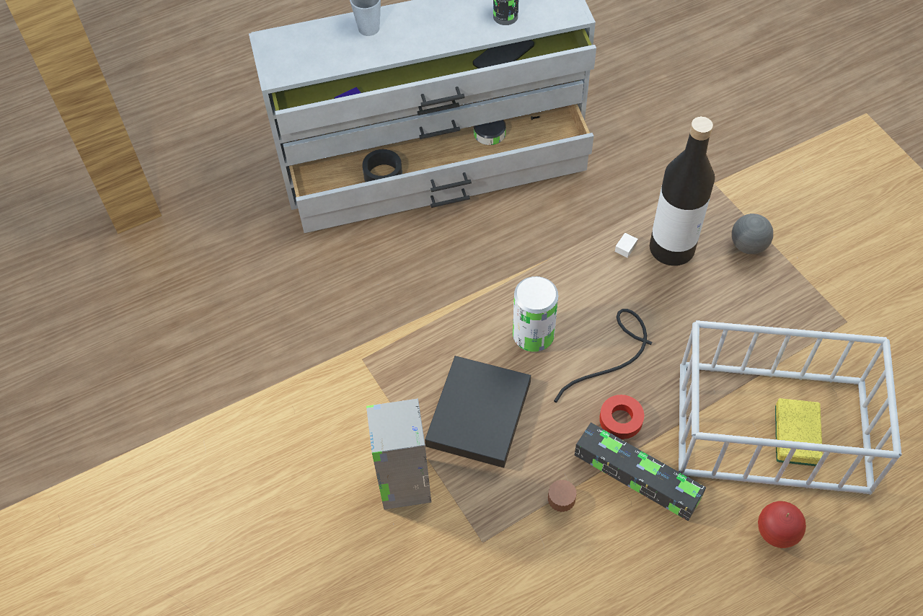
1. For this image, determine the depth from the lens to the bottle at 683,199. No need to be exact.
1.6 metres
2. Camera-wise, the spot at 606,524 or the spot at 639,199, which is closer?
the spot at 606,524
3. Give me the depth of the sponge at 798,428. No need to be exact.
1.6 metres
